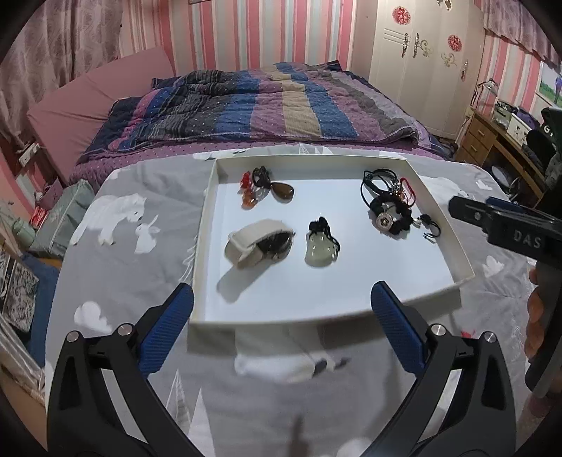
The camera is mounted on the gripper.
What distance separates the white tray from the camera? A rough figure will do. Answer in a sentence.
The distance between the lens and the white tray is 10 in.
What distance separates the grey cloth from the camera? A rough figure will do. Answer in a sentence.
The distance between the lens and the grey cloth is 8 in.
What distance separates the brown stone from the camera? A rough figure will do. Answer in a sentence.
The distance between the lens and the brown stone is 12 in.
What distance separates the pale green pendant from the camera? A rough figure will do. Answer in a sentence.
The distance between the lens and the pale green pendant is 9 in.
I need the length of the pale green pendant. A rough figure will do. Answer in a sentence.
The true length of the pale green pendant, not its pixel size, is 2 in.
Check whether the pale green pendant measures more than 3 in from side to side. (Y/N)
N
Could you tell me how far apart the pale green pendant @ (318,251) and the white tray @ (442,225) really are? A rough figure will do. Answer in a sentence.
The 3D distance between the pale green pendant and the white tray comes to 8 in.
